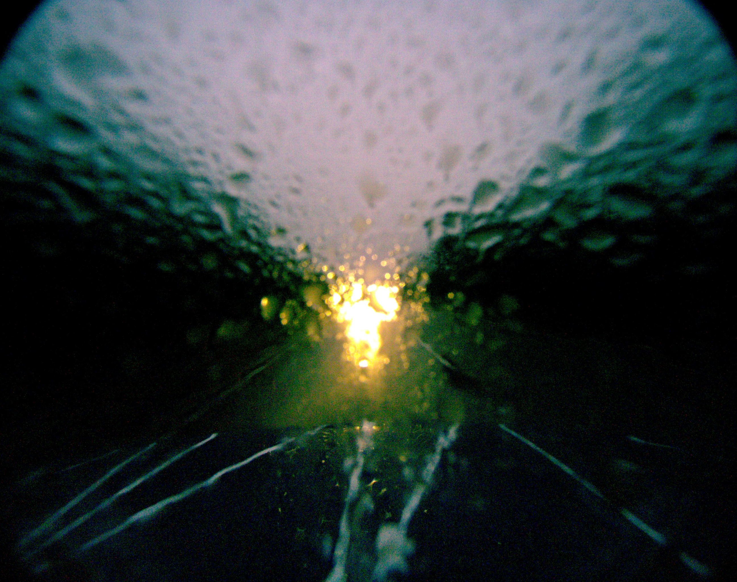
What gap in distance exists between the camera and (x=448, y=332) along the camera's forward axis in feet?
32.1

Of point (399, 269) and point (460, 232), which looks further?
point (399, 269)

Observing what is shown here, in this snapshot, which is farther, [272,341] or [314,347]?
[272,341]

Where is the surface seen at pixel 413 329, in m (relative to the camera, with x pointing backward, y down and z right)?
(-11.14, 1.52, 1.87)

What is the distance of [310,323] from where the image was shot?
14350 mm

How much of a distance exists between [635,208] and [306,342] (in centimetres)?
1535

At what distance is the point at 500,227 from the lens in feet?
75.6

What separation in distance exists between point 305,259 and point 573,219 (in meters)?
38.6

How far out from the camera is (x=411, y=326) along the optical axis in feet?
39.1

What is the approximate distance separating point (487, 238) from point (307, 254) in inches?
1294

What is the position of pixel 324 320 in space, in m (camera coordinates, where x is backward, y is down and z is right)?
(-15.50, 1.62, -2.74)

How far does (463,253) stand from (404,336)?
20.9 metres

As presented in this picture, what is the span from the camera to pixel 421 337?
30.1 feet

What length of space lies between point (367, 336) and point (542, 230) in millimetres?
15508

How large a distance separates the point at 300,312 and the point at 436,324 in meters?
20.2

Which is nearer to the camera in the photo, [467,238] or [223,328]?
[223,328]

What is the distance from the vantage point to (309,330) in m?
11.8

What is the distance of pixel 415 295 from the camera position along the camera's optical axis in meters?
51.9

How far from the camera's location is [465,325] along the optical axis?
38.4 ft

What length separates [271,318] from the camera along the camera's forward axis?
19207 mm

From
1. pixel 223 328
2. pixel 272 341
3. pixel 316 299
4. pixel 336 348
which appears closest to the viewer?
pixel 336 348

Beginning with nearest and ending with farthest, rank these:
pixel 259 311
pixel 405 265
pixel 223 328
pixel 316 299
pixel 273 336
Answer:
1. pixel 273 336
2. pixel 223 328
3. pixel 259 311
4. pixel 316 299
5. pixel 405 265

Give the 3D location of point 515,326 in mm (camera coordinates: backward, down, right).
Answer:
(-10499, 1336, 5883)
